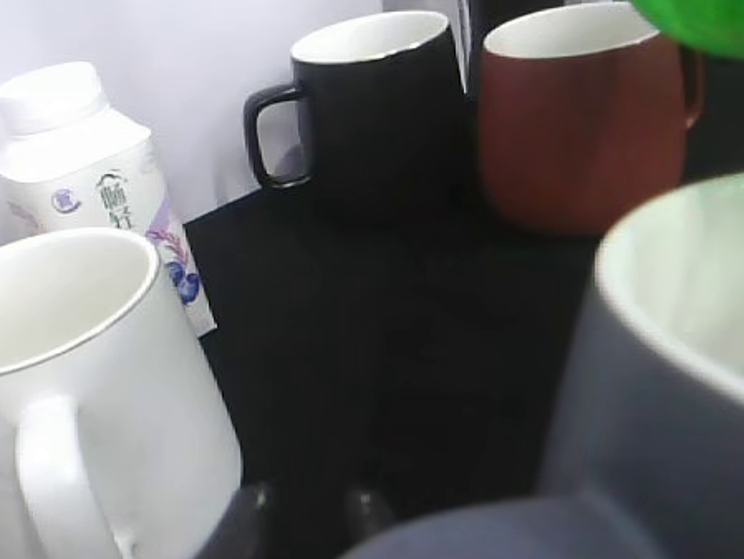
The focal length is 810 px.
- object width the black mug at pixel x=381, y=98: 0.11m.
- width of the red-brown mug at pixel x=580, y=108 in scene: 0.10m.
- camera-to-white mug at pixel x=60, y=408 distance: 0.20m.
- depth reading for the black mug at pixel x=381, y=98: 0.39m.
